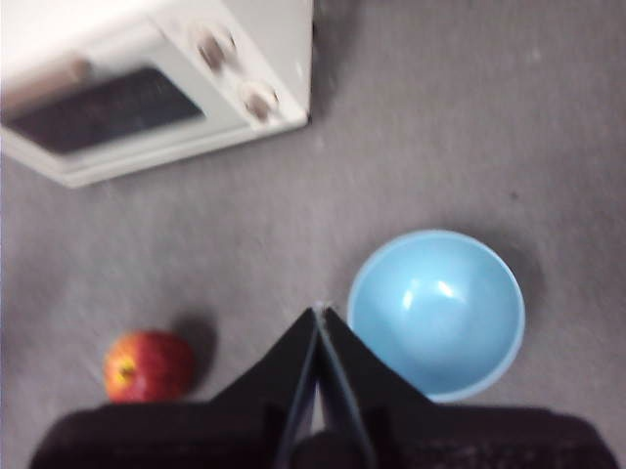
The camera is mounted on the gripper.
Tell me how far into the scene point (x=376, y=363) sits, measured from the camera.
a: 3.7 in b: 1.4 in c: 2.3 in
a: 3.7 in
Could you estimate how much farther point (x=430, y=107) is from the camera than point (x=432, y=236)?
a: 14.7 in b: 7.9 in c: 4.3 in d: 27.1 in
c: 4.3 in
What is the distance between the camera and point (x=441, y=73)?
a: 18.0 in b: 36.1 in c: 8.9 in d: 4.4 in
a: 18.0 in
Need depth of point (x=502, y=39) from the camera.
a: 17.5 in b: 150.6 in c: 35.8 in d: 73.4 in
a: 17.5 in
I want to know how far point (x=212, y=325) is from the camera.
a: 82.6 in b: 38.2 in c: 17.6 in
c: 17.6 in
Find the depth of point (x=394, y=376).
a: 3.5 in b: 2.3 in c: 5.3 in
a: 3.5 in
Using depth, how far is point (x=212, y=325) from point (x=441, y=73)?
a: 13.7 in b: 26.8 in
a: 13.7 in
